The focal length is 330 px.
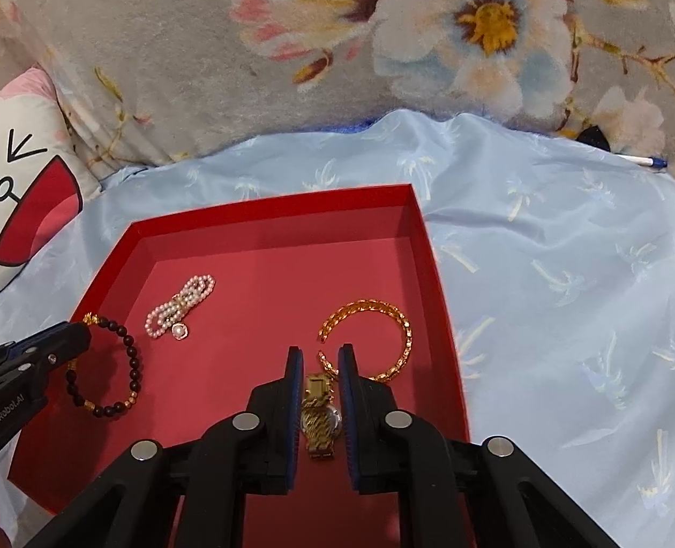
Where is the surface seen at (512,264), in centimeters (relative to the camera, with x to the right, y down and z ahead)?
(12.9, -0.7, 22.0)

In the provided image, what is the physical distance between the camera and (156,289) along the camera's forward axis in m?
0.257

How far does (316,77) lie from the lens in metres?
0.324

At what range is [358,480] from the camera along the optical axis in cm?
6.3

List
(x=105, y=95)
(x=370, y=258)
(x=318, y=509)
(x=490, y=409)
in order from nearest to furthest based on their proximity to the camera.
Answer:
1. (x=318, y=509)
2. (x=490, y=409)
3. (x=370, y=258)
4. (x=105, y=95)

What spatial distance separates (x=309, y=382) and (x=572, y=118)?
40.6 cm

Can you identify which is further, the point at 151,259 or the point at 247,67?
the point at 247,67

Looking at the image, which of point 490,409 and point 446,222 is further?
point 446,222

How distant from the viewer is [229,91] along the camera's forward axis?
13.66 inches

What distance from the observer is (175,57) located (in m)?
0.303

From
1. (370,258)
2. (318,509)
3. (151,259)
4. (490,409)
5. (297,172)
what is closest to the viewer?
(318,509)

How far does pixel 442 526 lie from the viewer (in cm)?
4.3

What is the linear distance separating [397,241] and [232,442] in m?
0.214

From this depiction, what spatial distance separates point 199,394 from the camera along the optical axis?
0.604ft

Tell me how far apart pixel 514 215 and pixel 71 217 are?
55.6 cm

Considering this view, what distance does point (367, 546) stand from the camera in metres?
0.117

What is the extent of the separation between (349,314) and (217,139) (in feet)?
1.099

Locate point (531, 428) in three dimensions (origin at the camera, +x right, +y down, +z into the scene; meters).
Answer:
(0.105, 0.082, 0.142)

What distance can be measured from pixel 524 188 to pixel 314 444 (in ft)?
0.835

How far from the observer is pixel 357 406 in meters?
0.083

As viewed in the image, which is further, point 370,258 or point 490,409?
point 370,258

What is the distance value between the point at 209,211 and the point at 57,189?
33.5 centimetres

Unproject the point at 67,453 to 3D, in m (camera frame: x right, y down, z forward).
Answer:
(-0.182, 0.123, 0.144)
